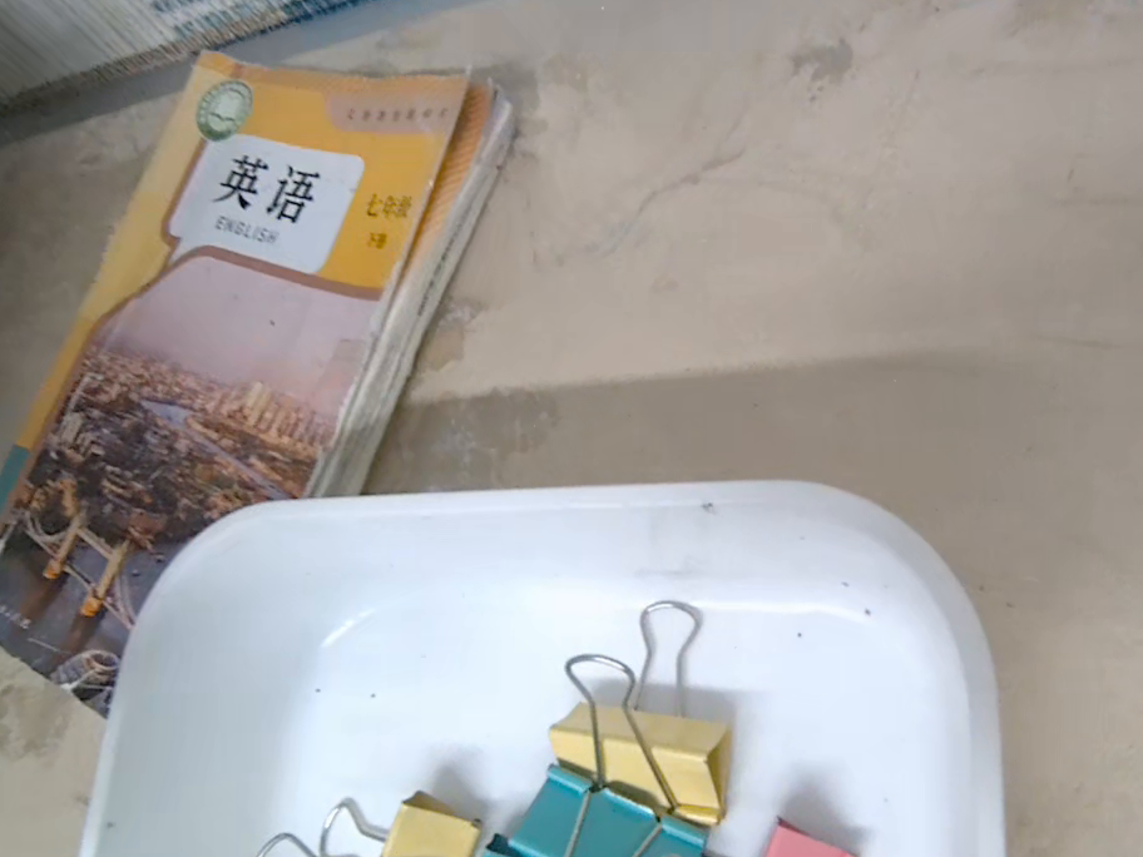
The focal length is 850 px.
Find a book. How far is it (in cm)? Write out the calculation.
Position in the image: (288, 241)
Edge pixels: (76, 695), (373, 78)
Apparent size = √((373 - 76)² + (695 - 78)²) = 685 px
Real size ≈ 26.0 cm
Depth = focal length · real size / apparent size = 850 · 26.0 / 685 = 32.3 cm
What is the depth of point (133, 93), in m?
0.437
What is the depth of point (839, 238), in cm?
28.6
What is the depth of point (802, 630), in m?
0.258
